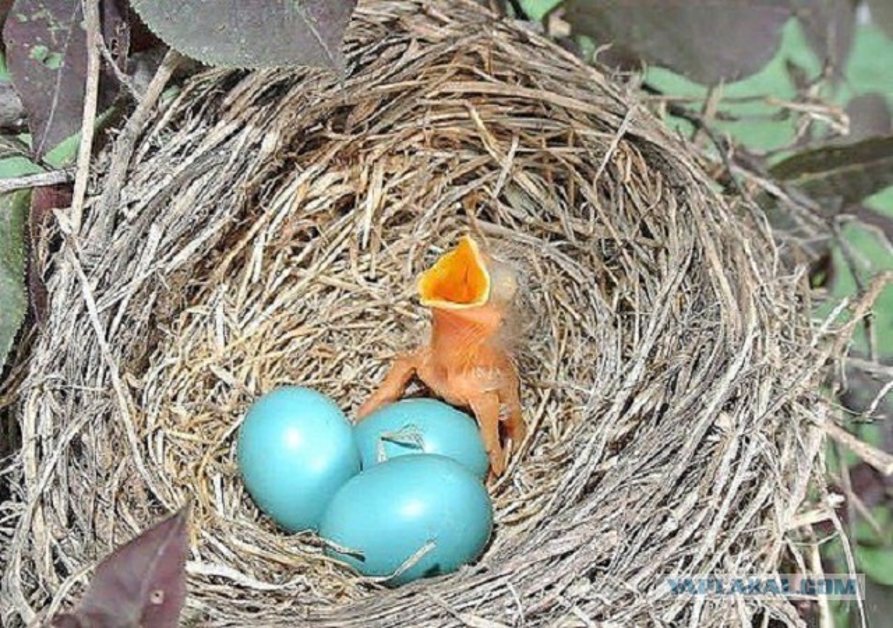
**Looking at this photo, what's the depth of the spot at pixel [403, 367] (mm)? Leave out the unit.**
352

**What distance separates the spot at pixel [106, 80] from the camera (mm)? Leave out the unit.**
318

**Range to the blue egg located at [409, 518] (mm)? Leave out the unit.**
304

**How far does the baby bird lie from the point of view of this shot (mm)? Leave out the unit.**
342

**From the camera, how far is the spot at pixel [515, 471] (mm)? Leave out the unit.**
345

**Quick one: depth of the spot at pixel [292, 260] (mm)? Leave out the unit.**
354

